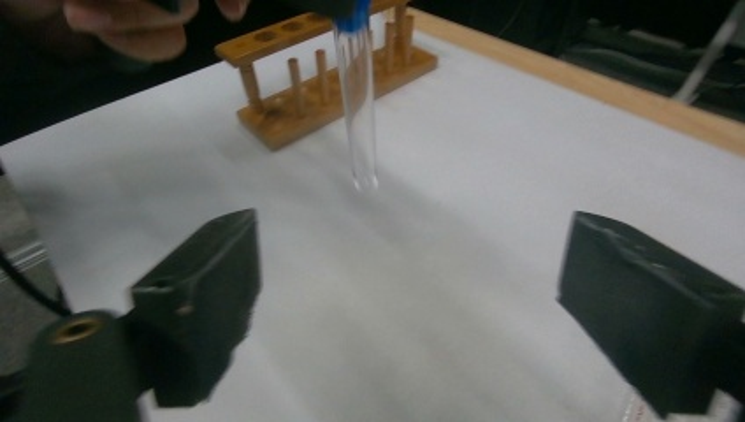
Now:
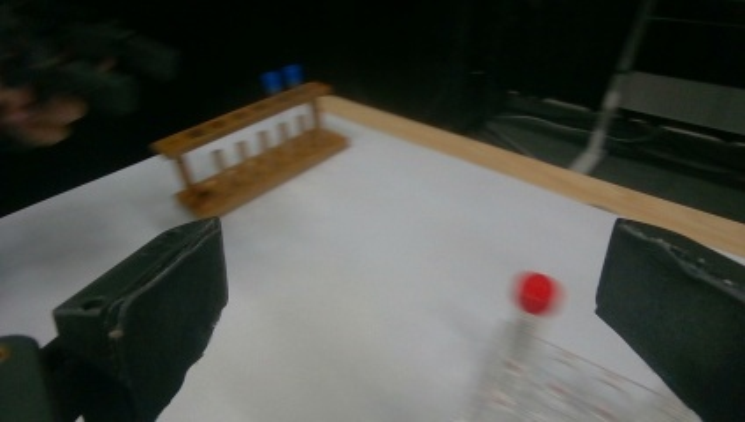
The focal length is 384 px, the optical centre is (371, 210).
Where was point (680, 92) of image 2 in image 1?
out of view
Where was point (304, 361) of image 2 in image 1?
[406, 329]
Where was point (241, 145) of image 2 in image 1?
[319, 54]
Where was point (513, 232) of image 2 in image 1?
[656, 191]
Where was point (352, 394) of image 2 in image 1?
[469, 378]
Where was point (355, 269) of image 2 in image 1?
[459, 220]
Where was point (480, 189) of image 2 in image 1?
[606, 131]
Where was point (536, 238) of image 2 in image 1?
[687, 200]
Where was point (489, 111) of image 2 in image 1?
[564, 42]
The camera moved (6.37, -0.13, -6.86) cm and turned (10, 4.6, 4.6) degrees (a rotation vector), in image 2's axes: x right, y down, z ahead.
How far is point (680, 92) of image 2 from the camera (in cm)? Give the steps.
Match in image 1: out of view, so can't triangulate
Depth by eye ≈ 138.7 cm
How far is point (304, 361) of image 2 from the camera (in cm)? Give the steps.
Match in image 1: (406, 329)
Lens distortion: small
Without the rotation = (406, 329) rotated by (-10, -4.6, -4.6) degrees = (389, 404)
Parallax in x = 389 − 304 = 85 px
Pixels from centre = 389 − 371 = 18 px
Depth = (focal length × move right − pixels from centre × move ahead) / parallax = (384 × 6.37 − 18 × (-6.86)) / 85 = (2446.08 − (-123.48)) / 85 = 2569.56 / 85 = 30.2 cm
